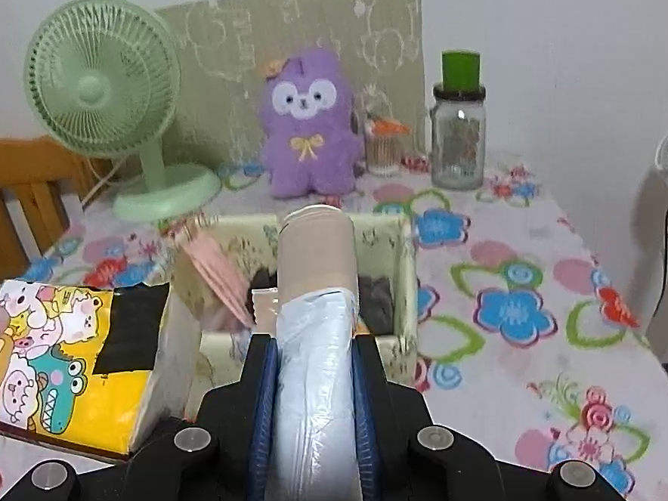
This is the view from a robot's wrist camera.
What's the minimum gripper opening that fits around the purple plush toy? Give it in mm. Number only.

123

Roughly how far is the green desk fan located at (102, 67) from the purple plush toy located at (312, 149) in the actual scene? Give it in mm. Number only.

293

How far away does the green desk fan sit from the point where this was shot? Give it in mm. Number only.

484

